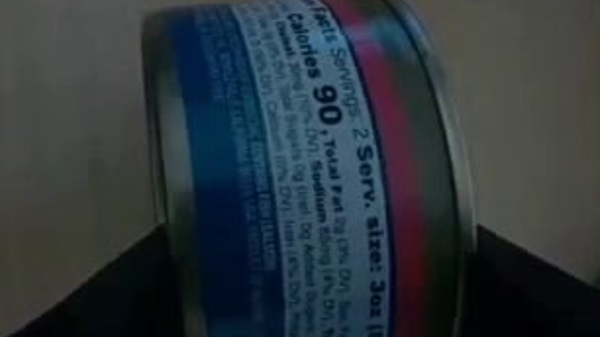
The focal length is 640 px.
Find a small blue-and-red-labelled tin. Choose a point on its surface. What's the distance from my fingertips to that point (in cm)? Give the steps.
Where the fingertips would meet: pixel (312, 250), depth ~ 10.9 cm
Small blue-and-red-labelled tin: pixel (302, 216), depth ~ 8.5 cm
Forward = object depth - fingertip depth = 8.5 - 10.9 = -2.4 cm
Right of the fingertips ~ -0.4 cm
Down from the fingertips ~ -0.9 cm
Straight-line distance = sqrt(forward**2 + right**2 + down**2) = sqrt((-2.4)**2 + (-0.4)**2 + (-0.9)**2) = 2.6 cm
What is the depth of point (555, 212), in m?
0.192
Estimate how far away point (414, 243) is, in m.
0.087
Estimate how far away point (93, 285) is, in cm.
7.9
